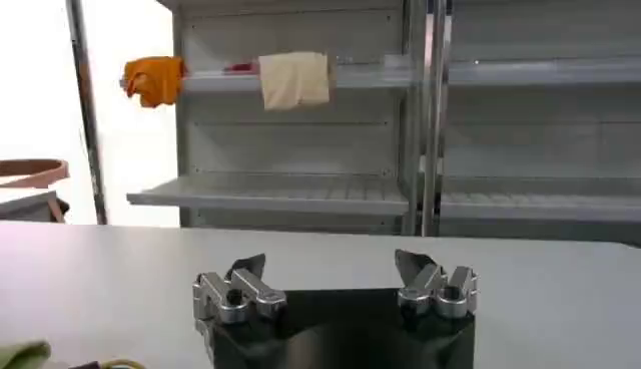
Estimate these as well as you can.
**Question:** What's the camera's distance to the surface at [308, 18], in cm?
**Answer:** 127.3

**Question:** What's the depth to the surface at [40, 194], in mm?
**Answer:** 824

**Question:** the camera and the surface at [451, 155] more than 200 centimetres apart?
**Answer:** nope

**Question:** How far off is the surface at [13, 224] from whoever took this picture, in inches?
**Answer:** 22.6

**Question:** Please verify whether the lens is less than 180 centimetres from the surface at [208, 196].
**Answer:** yep

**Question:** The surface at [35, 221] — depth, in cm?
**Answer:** 82.9

